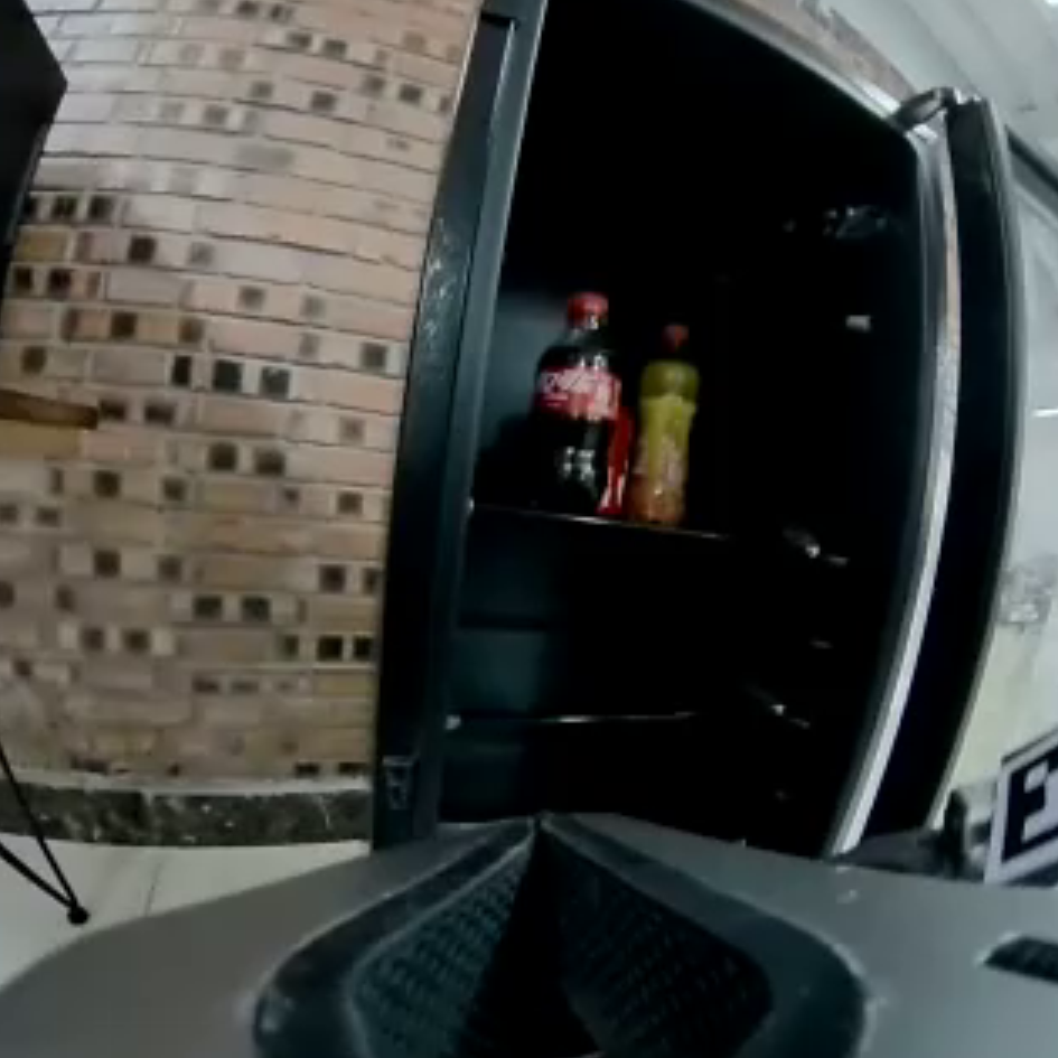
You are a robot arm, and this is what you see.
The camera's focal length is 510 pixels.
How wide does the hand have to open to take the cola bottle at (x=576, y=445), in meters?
0.061 m

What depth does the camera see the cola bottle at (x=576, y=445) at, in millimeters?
345 mm

